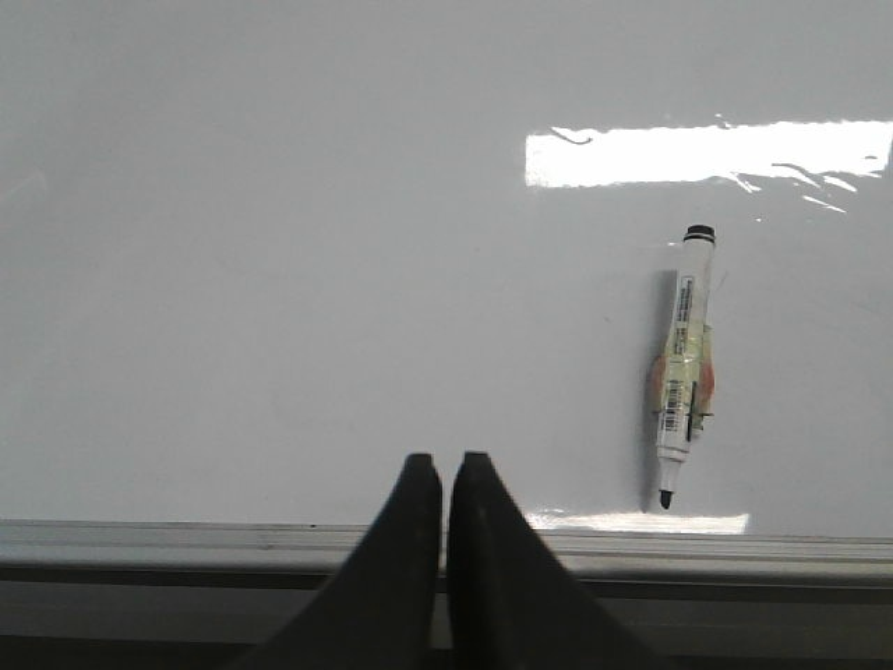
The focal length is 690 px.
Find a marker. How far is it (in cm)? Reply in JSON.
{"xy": [684, 369], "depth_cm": 31.9}
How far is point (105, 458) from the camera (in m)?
0.334
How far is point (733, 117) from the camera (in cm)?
39.3
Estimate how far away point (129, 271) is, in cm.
36.6
